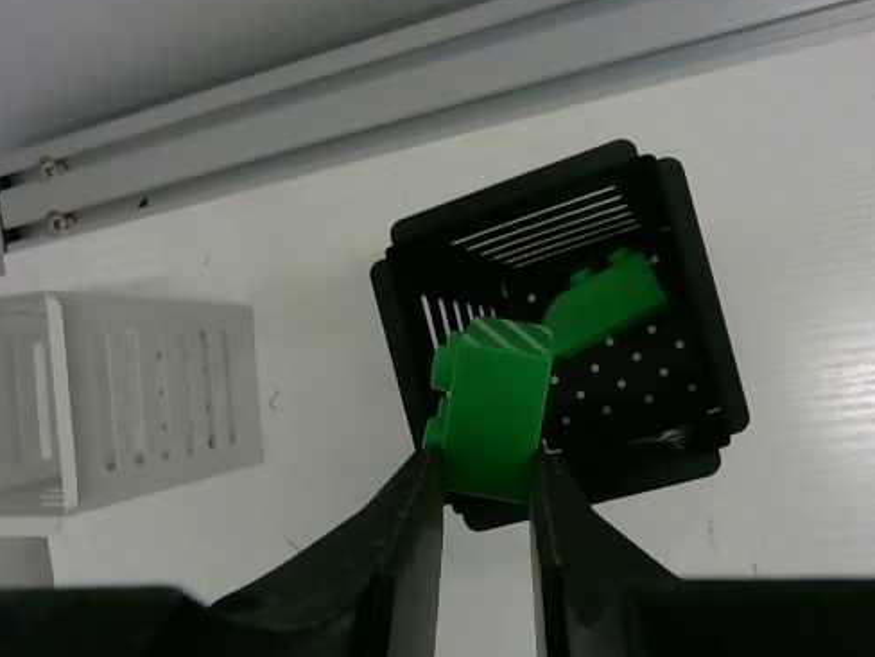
Which way should a virtual pan shift the view, left or right, so that the white slatted bin located at (85,402) drifts toward the edge?
=> Right.
Hooking the white slatted bin located at (85,402) and towing it leftward across the picture would take it which way, away from the centre or toward the centre?
=> Away from the centre.
Would the part of the black bin located at (646,404) be in the half of this photo touching the neighbouring image if the neighbour went on the right?
=> Yes.
If you read the photo like a line of Hebrew text, does the black bin located at (646,404) come after or before the middle?
=> Before.
